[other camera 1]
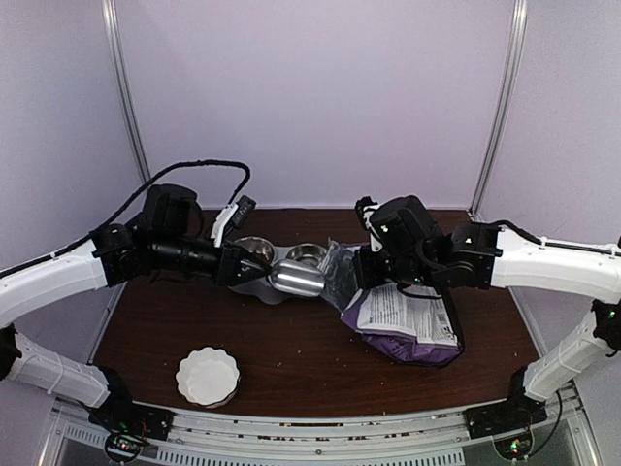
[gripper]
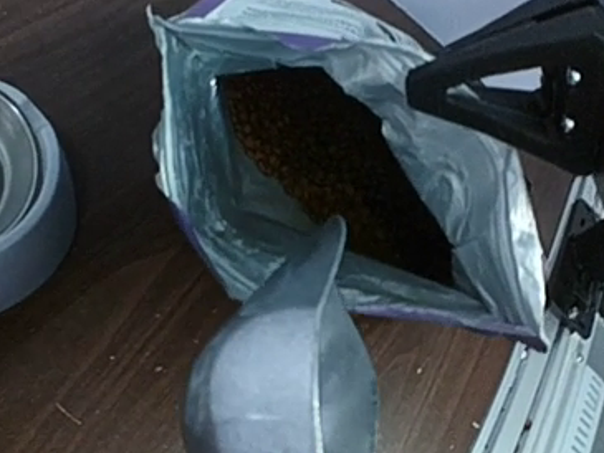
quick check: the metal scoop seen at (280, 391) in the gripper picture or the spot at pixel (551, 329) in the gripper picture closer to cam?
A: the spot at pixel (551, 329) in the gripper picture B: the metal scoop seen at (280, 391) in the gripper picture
B

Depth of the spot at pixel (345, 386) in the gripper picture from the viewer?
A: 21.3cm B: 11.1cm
B

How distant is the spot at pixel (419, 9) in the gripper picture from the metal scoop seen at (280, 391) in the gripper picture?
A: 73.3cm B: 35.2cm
A

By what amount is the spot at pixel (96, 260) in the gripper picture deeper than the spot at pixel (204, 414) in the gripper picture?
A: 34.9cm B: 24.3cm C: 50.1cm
B

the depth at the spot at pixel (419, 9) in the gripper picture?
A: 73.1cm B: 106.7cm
A

